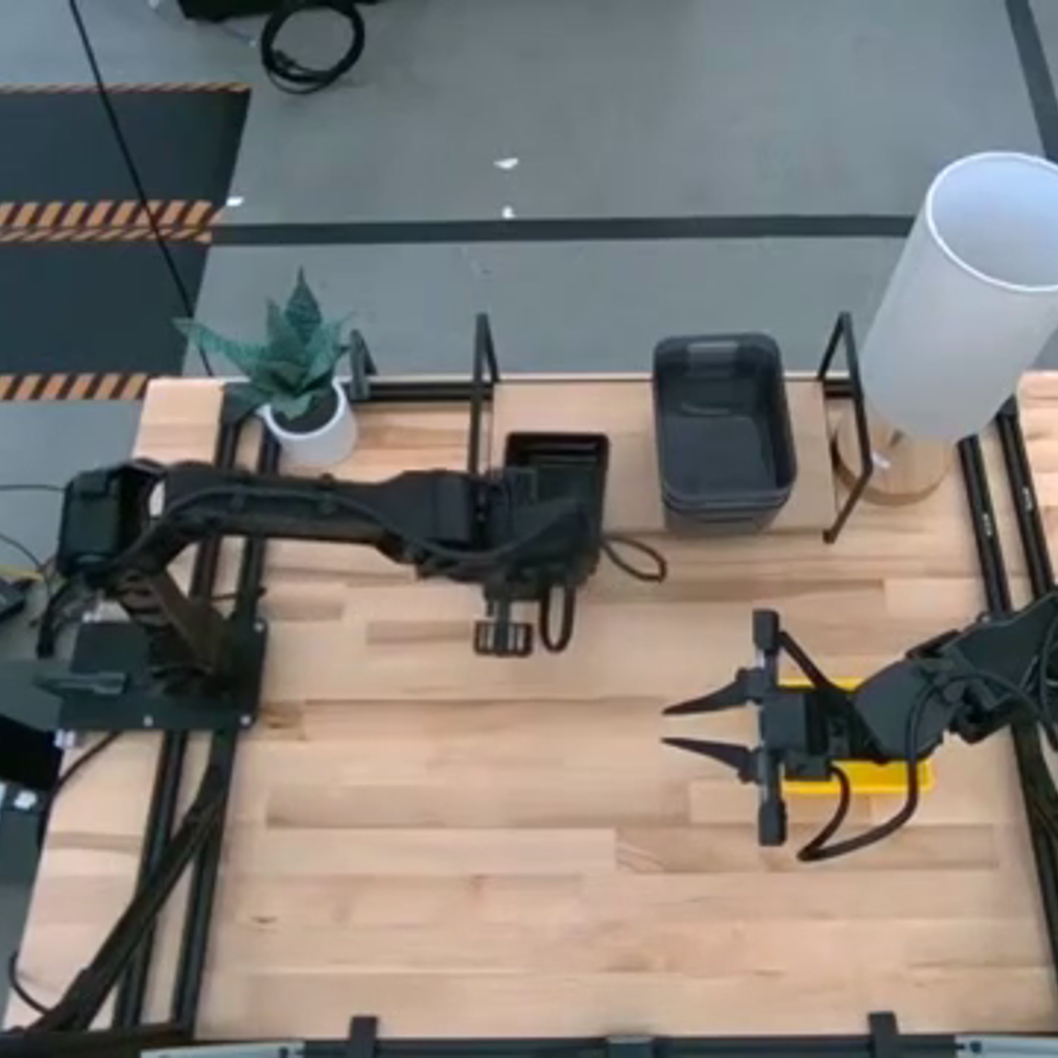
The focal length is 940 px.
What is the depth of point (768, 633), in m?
0.735
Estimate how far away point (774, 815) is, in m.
0.702
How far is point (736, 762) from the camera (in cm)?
72.3
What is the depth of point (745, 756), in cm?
71.7
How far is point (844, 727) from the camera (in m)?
0.711
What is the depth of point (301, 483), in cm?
69.8
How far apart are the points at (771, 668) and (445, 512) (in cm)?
28.7
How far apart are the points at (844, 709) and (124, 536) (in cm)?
55.1
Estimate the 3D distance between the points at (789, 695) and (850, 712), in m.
0.072
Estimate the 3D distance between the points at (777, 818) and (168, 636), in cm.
56.6
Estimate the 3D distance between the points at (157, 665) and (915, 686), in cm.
68.4
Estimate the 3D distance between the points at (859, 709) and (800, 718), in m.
0.075
